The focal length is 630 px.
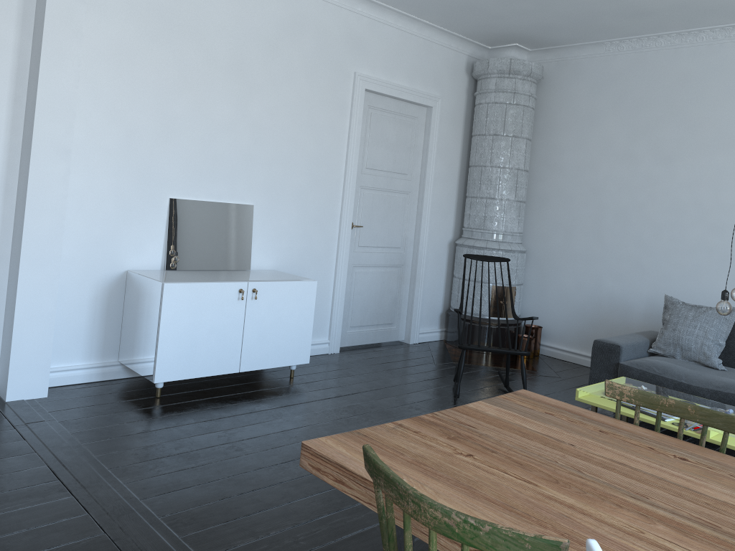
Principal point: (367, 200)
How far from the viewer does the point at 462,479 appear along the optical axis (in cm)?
147

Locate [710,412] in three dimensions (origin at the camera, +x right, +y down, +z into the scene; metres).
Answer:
(1.03, 0.64, 1.90)

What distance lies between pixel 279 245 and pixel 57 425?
2.15 meters

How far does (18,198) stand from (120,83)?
3.17 feet

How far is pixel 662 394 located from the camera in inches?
418

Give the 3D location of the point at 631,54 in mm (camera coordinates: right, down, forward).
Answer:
(2475, -1371, 5930)

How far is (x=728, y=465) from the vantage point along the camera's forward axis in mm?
1722

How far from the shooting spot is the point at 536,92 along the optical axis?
261 inches

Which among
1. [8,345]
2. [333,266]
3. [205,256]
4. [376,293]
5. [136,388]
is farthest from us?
[376,293]

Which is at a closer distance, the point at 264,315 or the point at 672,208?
the point at 264,315

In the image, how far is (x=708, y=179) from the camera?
5.36 m

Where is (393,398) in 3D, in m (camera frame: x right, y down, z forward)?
(0.18, 1.38, 4.41)

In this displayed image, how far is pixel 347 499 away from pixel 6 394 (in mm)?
2136

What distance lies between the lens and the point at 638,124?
5.83m

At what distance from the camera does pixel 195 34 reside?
449cm

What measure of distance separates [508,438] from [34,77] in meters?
3.33

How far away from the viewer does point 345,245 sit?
18.2ft

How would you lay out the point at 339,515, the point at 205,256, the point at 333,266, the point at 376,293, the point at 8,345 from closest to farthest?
the point at 339,515
the point at 8,345
the point at 205,256
the point at 333,266
the point at 376,293

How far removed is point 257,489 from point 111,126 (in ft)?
8.16

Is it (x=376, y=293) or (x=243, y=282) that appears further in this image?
(x=376, y=293)

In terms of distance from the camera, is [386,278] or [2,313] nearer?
[2,313]

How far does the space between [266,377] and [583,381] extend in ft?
8.94

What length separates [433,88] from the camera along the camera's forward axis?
20.6ft
